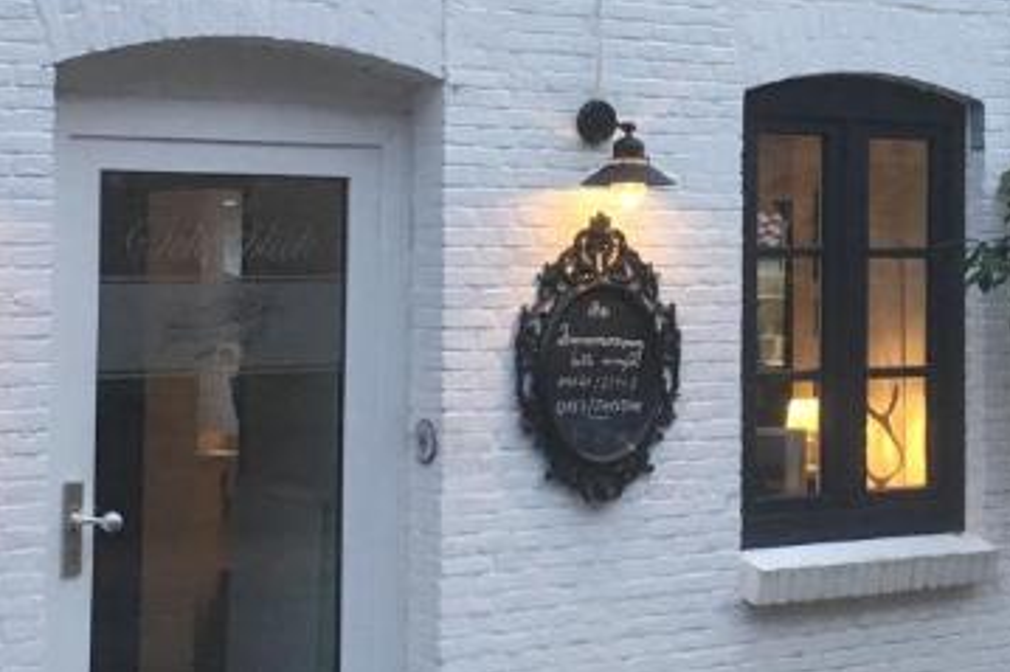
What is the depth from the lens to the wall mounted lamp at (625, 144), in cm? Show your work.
Opposite edges: (583, 179), (675, 179)
True span parallel to the image plane ≈ 30.4 cm
Span in the image = 675 - 583 = 92 px
Focal length ≈ 2490 px
Distance = focal length * true span / span in the image = 2490 * 30.4 / 92 = 822.8 cm
